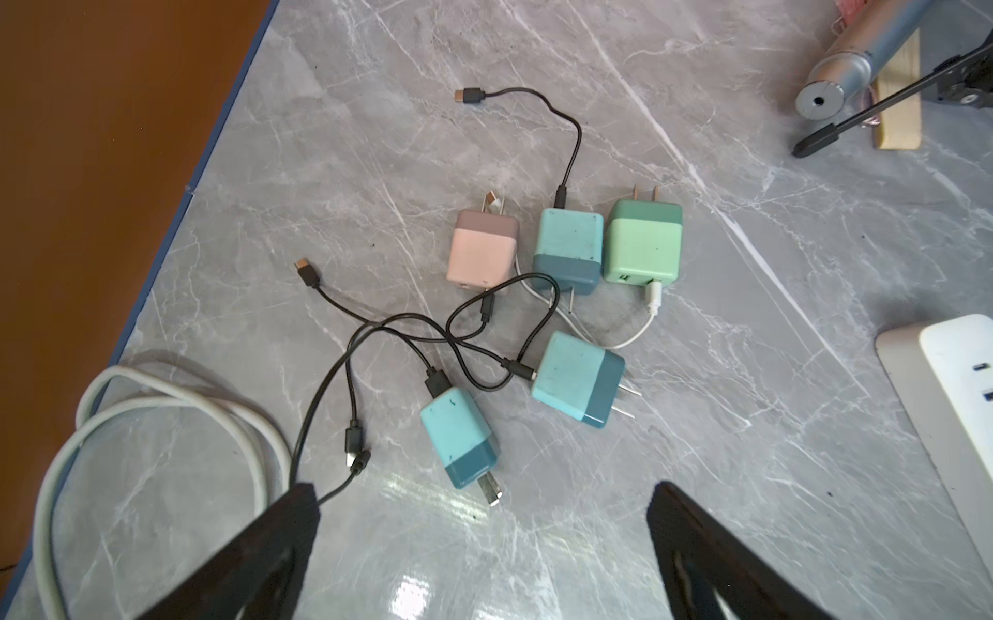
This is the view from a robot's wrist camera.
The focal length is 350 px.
> How wide does the teal charger at column 577, row 380 measure (meters)?
roughly 0.045 m
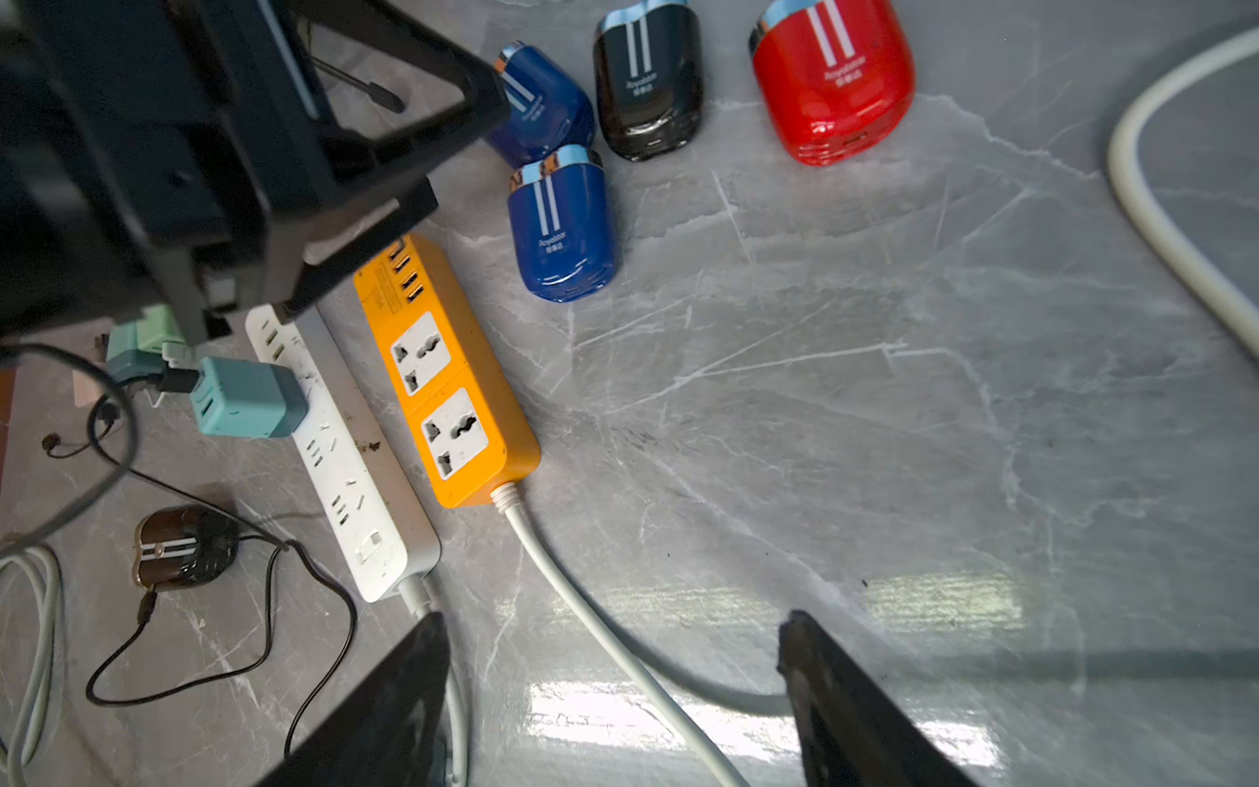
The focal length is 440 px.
> How wide does the blue shaver at column 557, row 201 measure (meters)?
roughly 0.053 m
